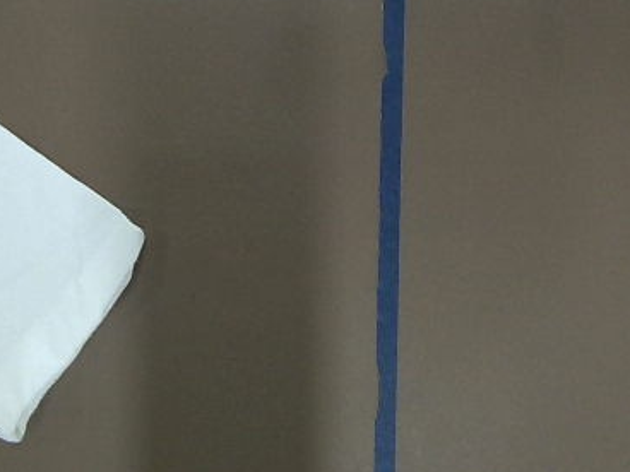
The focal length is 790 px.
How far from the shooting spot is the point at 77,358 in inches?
15.59

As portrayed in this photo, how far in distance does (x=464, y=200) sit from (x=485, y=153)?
0.02m

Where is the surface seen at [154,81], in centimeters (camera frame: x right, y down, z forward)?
(-7.7, -7.5, 38.2)

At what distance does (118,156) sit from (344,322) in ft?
0.44

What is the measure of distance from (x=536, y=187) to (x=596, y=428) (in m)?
0.11

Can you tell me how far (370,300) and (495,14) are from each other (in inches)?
5.73

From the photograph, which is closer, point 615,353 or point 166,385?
point 615,353

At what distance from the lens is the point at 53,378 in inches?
15.66

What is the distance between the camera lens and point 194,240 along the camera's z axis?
384 millimetres

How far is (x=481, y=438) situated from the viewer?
0.37m

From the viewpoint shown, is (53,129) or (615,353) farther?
(53,129)

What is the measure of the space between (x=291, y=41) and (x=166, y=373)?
171 millimetres

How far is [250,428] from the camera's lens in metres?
0.39

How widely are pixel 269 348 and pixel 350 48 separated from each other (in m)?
0.15

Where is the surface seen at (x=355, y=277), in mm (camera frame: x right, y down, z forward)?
(19, 20, 375)

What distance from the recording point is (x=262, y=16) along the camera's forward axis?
0.37 m

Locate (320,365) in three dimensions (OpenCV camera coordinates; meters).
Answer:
(0.003, 0.061, 0.380)

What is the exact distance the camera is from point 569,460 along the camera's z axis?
0.37m

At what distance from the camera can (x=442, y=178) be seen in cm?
36.6

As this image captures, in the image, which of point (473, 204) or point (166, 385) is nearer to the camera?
point (473, 204)

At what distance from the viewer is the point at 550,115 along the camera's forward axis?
35.8 cm
